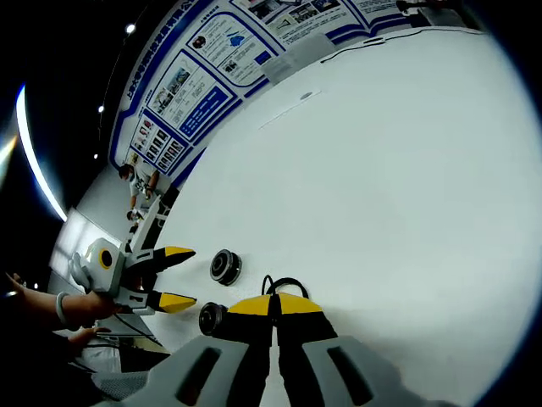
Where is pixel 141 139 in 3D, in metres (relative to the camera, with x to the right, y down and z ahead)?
(-2.458, -1.302, 2.480)

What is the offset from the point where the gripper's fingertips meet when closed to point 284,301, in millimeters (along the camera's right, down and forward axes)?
(2, -9, -31)

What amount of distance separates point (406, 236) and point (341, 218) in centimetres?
6.3

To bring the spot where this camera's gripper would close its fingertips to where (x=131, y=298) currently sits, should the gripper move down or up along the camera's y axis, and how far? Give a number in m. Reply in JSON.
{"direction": "down", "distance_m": 0.059}

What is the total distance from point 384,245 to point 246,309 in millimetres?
106

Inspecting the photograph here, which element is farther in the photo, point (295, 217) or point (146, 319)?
point (146, 319)

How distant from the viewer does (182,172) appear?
3144mm

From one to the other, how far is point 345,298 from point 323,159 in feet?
0.543

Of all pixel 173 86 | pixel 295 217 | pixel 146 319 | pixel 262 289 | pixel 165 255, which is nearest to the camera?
pixel 262 289

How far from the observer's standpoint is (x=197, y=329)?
18.9 cm

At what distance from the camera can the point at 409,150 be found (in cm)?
13.6

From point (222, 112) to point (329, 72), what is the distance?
82.14 inches

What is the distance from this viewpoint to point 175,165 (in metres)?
3.010

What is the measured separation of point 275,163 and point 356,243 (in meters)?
0.206

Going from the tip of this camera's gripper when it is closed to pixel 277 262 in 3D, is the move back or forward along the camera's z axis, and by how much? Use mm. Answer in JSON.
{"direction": "forward", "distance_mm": 50}

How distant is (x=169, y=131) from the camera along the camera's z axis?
237.7 centimetres

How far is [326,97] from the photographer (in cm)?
32.8

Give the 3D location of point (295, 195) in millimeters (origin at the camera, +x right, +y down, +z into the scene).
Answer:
(25, -17, 216)

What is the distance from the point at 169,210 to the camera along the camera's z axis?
79.58 inches

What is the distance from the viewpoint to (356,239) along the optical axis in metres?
0.134

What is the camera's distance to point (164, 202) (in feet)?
6.641

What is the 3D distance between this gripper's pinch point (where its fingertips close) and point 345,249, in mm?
62

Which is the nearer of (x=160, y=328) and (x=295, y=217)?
(x=295, y=217)

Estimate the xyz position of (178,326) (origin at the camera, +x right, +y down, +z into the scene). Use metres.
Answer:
(-0.159, 0.192, 0.220)

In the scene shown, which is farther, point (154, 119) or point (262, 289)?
point (154, 119)

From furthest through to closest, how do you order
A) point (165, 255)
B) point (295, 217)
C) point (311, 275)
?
point (165, 255) → point (295, 217) → point (311, 275)

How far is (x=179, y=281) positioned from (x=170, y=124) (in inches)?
112.59
